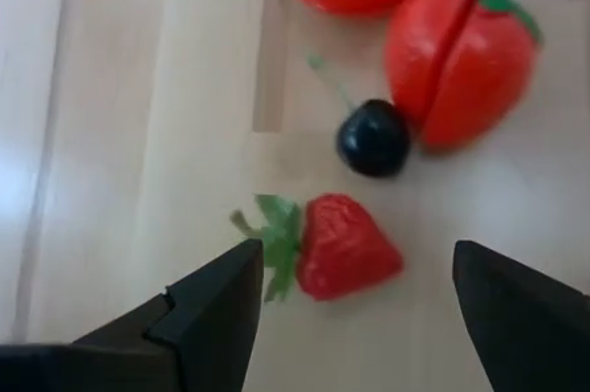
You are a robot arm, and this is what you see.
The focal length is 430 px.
Operator: In a coordinate system for this image where y increases upward, would the dark cherry at (373,139) get a lower y value than the small strawberry at (337,248)?
Robot: No
Operator: Measuring horizontal pixel position from the image's left edge, is the split red fruit at (460,58) nearer to that edge than the small strawberry at (337,248)?
Robot: No
Operator: If this photo were rotated 180 degrees, which would then sit nearer the bottom edge, the dark cherry at (373,139) or the small strawberry at (337,248)?
Robot: The dark cherry
